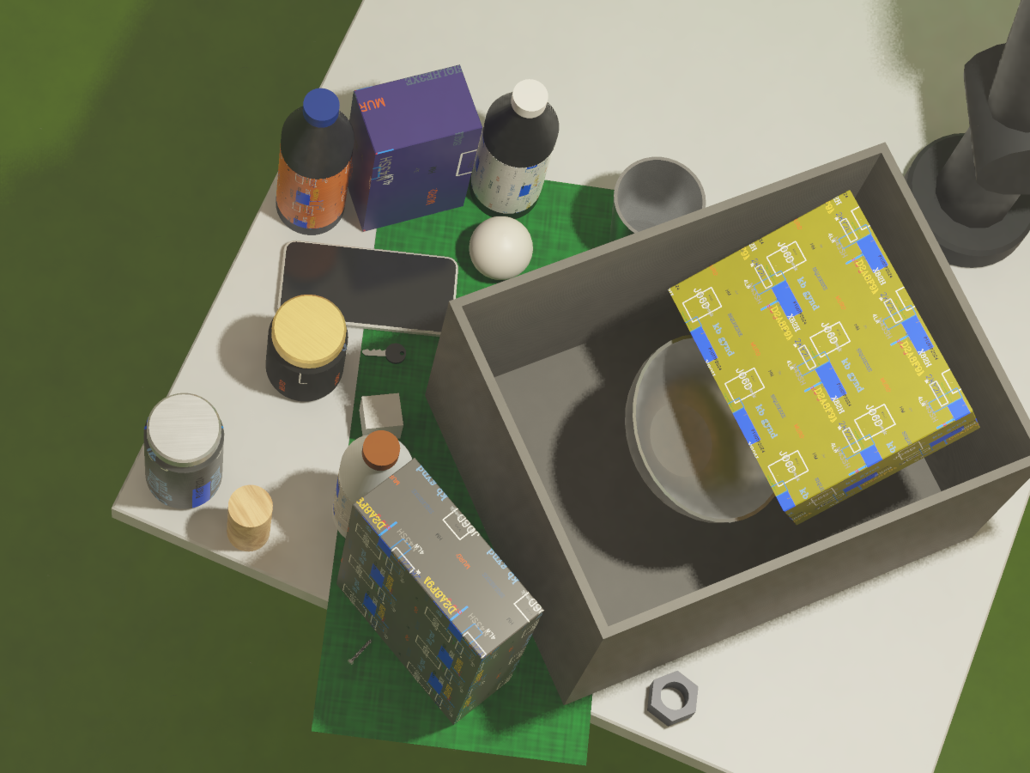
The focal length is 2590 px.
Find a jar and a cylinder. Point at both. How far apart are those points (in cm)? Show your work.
Jar: pixel (184, 451), depth ≈ 210.1 cm
Cylinder: pixel (249, 518), depth ≈ 214.3 cm
Difference in the image plane ≈ 7.5 cm
Depth difference = 214.3 − 210.1 = 4.2 cm
Total distance = √(difference in the image plane² + depth difference²) = √(7.5² + 4.2²) = 8.6 cm
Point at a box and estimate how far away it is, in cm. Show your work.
Location: (823, 358)
Opposite edges: (757, 239), (887, 477)
Span in the image = √((887 − 757)² + (477 − 239)²) = 271 px
Real span ≈ 21.8 cm
Distance from the camera = focal length × real span ÷ span in the image = 2590 × 21.8 ÷ 271 = 208.3 cm
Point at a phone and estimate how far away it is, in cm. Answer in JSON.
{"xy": [372, 284], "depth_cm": 229.6}
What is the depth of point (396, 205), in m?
2.288
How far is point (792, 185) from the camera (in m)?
2.143
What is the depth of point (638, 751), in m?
2.850
